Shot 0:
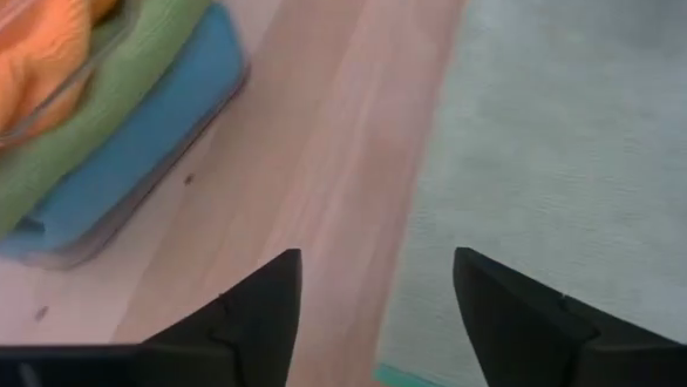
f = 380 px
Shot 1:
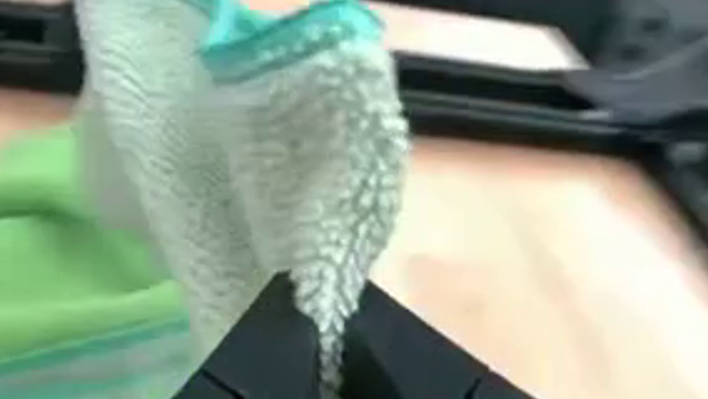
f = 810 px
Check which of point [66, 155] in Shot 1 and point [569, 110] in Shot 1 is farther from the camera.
point [569, 110] in Shot 1
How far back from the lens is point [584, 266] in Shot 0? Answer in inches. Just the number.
5.8
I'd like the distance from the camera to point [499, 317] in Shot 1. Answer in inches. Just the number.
16.6
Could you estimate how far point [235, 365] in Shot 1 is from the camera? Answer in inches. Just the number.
3.0
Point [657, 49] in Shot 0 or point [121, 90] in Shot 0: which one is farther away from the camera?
point [657, 49] in Shot 0
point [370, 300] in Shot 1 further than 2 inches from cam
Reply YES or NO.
YES
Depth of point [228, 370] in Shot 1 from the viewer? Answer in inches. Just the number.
2.9
